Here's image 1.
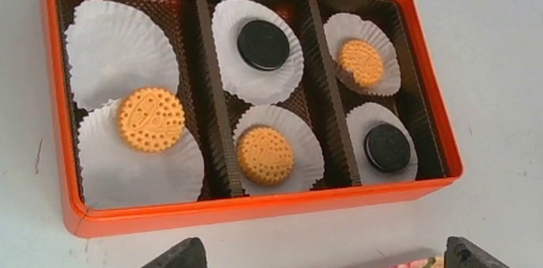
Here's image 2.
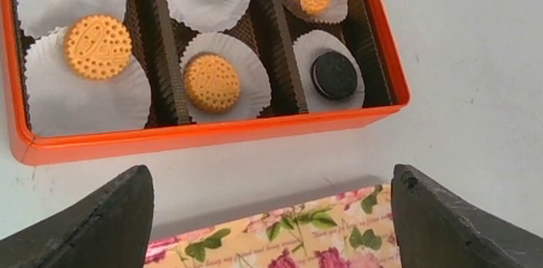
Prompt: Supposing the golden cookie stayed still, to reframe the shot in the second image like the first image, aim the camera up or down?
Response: up

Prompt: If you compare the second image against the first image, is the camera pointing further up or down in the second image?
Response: down

